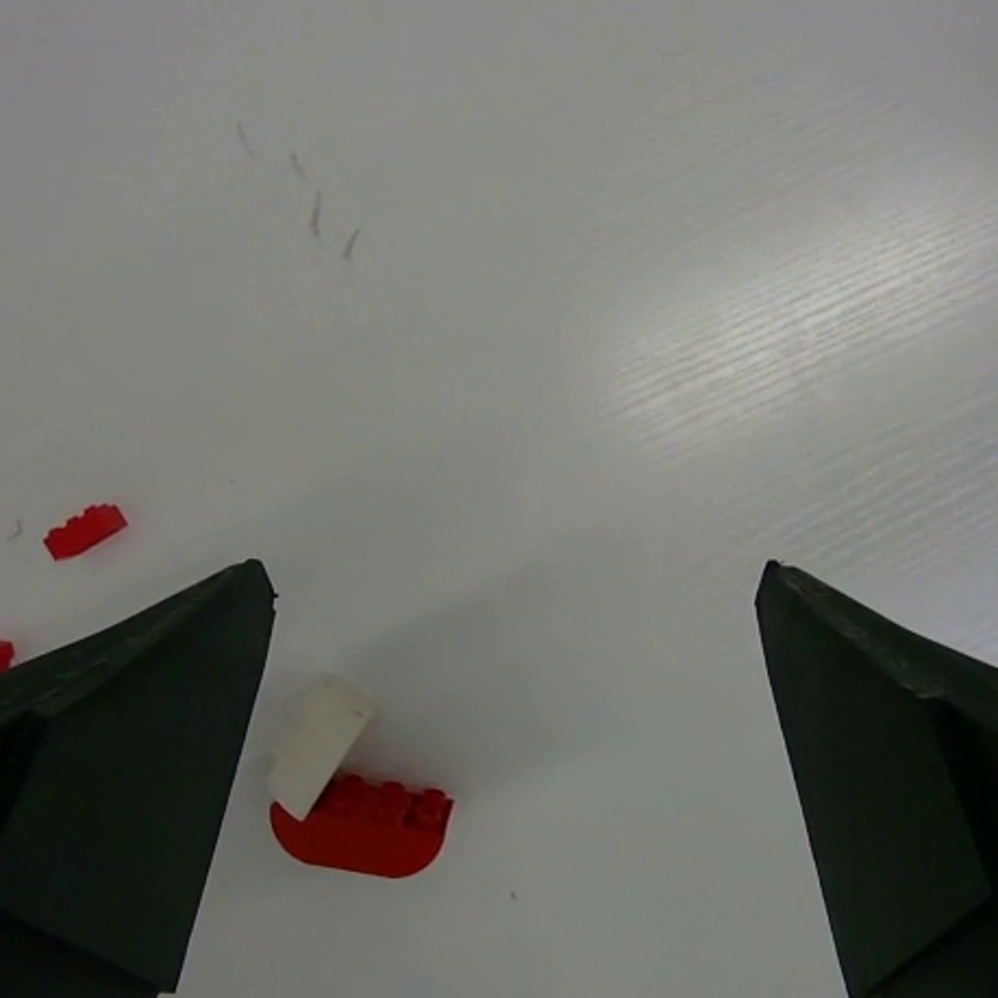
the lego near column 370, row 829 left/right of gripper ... Left
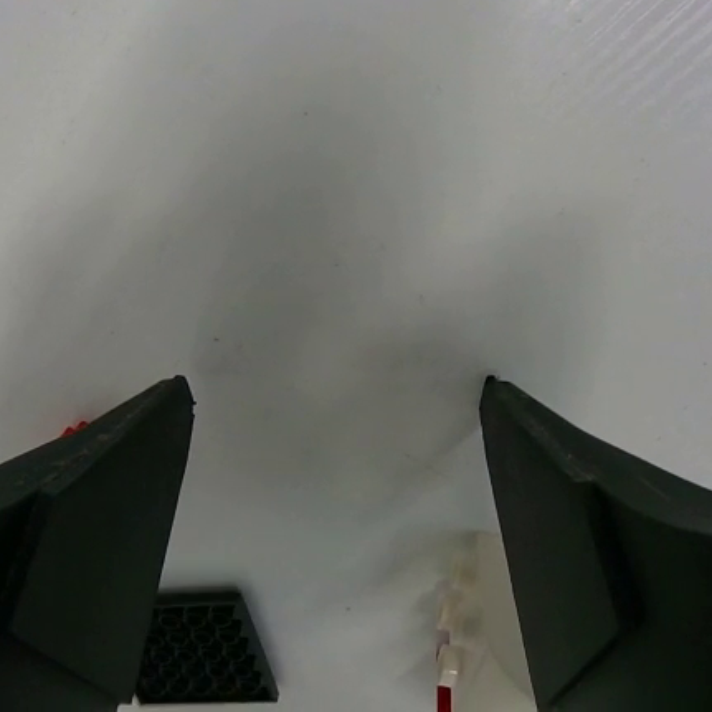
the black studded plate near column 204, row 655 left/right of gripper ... Left
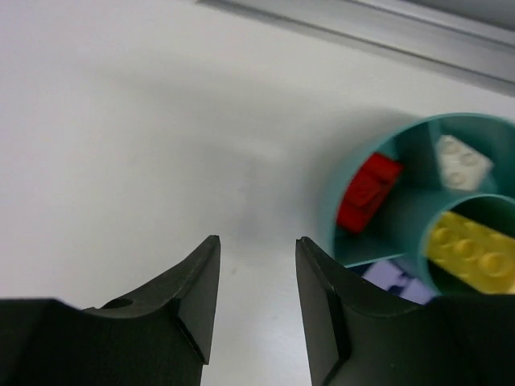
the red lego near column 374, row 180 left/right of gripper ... Right
